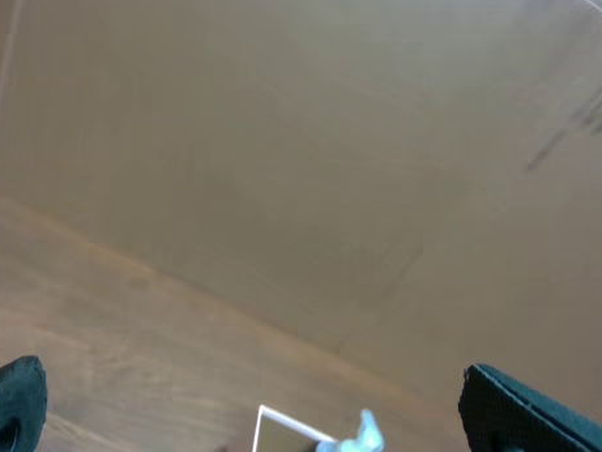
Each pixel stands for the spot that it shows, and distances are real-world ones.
> What is the Euclidean distance between point column 52, row 71 and point column 345, row 89?
A string stretched from point column 52, row 71 to point column 345, row 89 would measure 48.1 cm.
> At what distance from the camera does the brown cardboard wall at column 334, row 162 appear?
From where the picture was taken, the brown cardboard wall at column 334, row 162 is about 74.7 cm away.
> Kindly provide the distance between point column 218, row 18 and the brown cardboard wall at column 334, row 162.
The estimated distance from the brown cardboard wall at column 334, row 162 to point column 218, row 18 is 29.7 cm.
> Quick one: depth of point column 105, row 430?
Relative to the camera, point column 105, row 430 sits at a depth of 52.7 cm.
> Guess how far point column 345, row 89 is from the lens.
Looking through the camera, point column 345, row 89 is about 69.1 cm away.
> Looking at this photo, is point column 76, row 196 or point column 52, row 71 farther from where the picture was taken?
When point column 76, row 196 and point column 52, row 71 are compared by camera distance, the farther is point column 76, row 196.
> Estimate the true distance between point column 38, row 17 and point column 76, row 196.
Point column 38, row 17 and point column 76, row 196 sit about 30.5 cm from each other.
